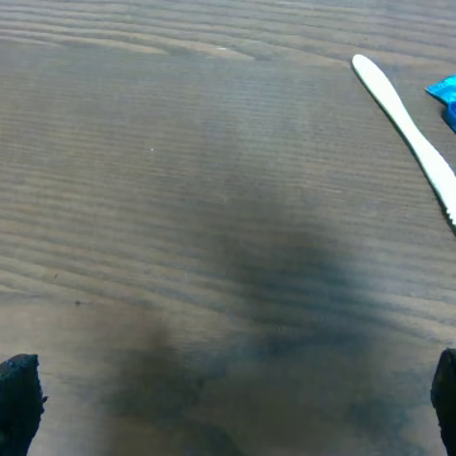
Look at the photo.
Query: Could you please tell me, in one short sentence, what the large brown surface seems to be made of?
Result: It seems to be made of wood.
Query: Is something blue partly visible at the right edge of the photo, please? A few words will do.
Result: Yes, there is.
Query: How far must I push the gripper forward so the fingertips line up with the spot seen at (440, 177)?
Result: 141 millimeters in the pointing direction.
Query: Left/right offset of the spot seen at (440, 177) with respect to the end effector?
Result: 115 millimeters to the right to line up with the spot seen at (440, 177).
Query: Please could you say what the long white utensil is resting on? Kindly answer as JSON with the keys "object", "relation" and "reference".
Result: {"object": "long white utensil", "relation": "on", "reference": "brown tabletop"}
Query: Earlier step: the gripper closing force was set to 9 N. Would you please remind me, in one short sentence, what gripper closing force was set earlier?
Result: The gripper closing force was set to 9 N.
